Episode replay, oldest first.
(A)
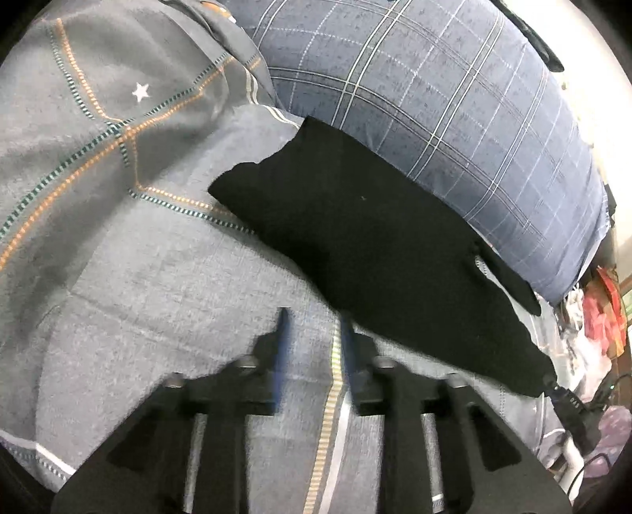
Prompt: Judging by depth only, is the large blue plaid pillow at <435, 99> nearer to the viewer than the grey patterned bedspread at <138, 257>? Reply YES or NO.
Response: NO

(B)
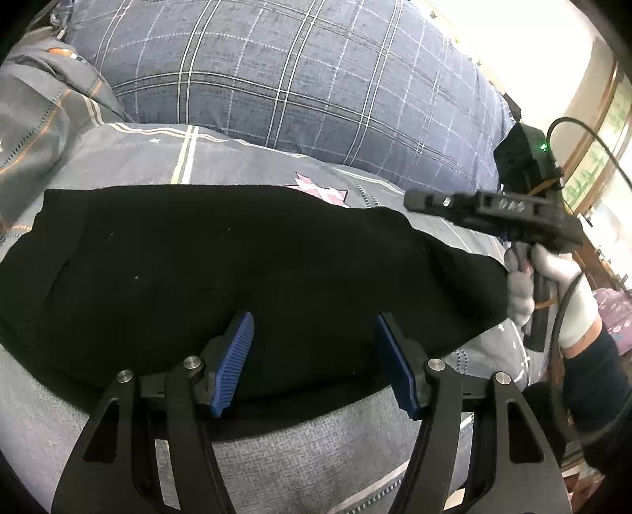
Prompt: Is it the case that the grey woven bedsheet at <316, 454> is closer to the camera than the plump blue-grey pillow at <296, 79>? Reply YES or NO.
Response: YES

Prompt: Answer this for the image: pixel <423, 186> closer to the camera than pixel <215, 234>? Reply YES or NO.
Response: NO

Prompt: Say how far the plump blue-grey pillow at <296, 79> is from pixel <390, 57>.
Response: Looks like 201 mm.

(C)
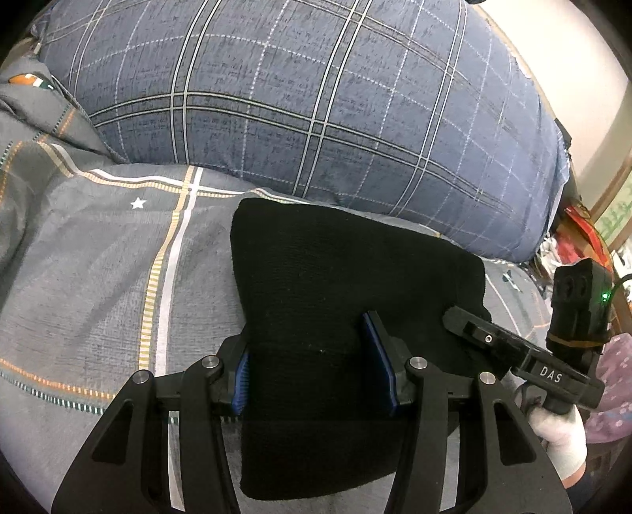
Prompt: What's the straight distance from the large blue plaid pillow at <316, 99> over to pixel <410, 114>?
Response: Close to 124 mm.

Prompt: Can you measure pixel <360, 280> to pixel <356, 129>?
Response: 205 mm

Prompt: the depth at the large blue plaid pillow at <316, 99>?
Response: Maybe 221 mm.

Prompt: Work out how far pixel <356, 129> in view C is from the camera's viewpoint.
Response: Close to 253 mm.

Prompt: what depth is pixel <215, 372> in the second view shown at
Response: Approximately 71 mm.

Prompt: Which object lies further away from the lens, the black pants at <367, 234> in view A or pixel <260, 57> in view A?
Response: Pixel <260, 57> in view A is farther.

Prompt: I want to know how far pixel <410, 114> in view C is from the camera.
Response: Roughly 253 mm from the viewpoint.

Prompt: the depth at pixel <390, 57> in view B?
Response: Its depth is about 325 mm.

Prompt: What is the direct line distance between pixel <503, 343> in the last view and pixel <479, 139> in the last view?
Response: Close to 341 mm.

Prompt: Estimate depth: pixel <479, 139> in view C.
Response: It's roughly 295 mm from the lens.

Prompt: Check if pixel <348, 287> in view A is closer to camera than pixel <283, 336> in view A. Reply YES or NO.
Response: NO

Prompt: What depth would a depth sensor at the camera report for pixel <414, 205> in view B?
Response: 201 mm or so.

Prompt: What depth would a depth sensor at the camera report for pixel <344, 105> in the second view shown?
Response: Close to 355 mm.

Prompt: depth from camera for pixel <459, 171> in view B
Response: Somewhere near 533 mm.

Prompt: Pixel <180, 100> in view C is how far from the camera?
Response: About 182 mm.

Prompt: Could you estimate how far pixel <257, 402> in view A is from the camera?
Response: Pixel <257, 402> in view A sits about 65 mm away.

